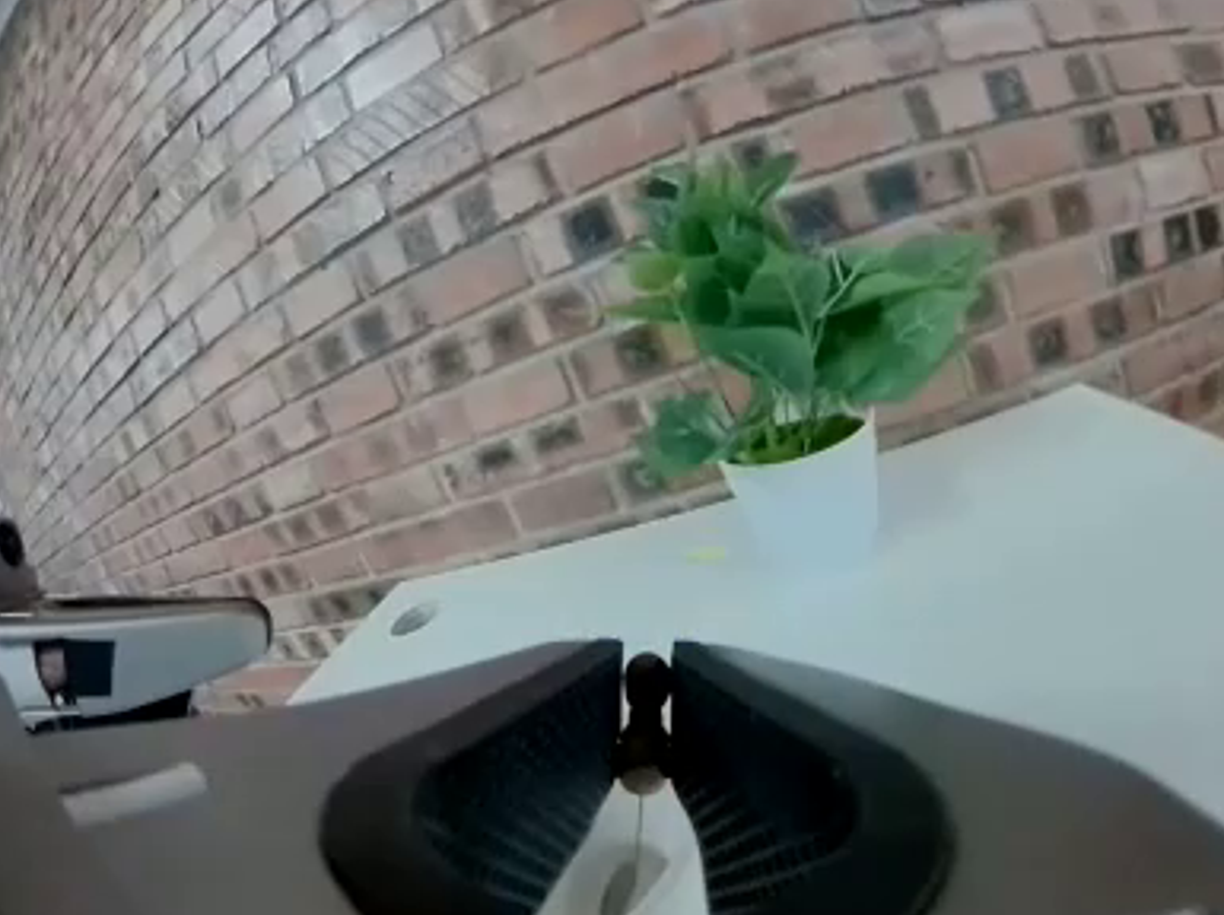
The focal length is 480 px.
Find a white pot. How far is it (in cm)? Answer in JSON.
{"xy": [809, 506], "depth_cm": 28.3}
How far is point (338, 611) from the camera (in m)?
0.593
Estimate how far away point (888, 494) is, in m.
0.369
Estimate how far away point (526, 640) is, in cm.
35.9
